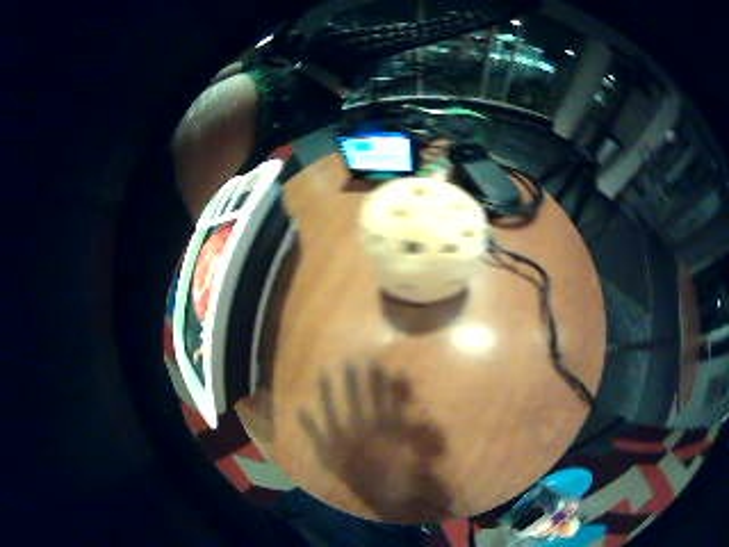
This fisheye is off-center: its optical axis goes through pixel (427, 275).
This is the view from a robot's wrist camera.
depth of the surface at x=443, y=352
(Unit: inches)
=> 8.4in
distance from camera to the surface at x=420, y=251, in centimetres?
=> 12.3cm
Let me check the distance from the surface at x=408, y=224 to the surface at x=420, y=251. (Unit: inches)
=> 0.8in
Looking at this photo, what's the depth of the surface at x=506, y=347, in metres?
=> 0.210m
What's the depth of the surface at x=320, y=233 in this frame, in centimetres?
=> 28.2cm
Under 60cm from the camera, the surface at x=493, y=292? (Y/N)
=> Y
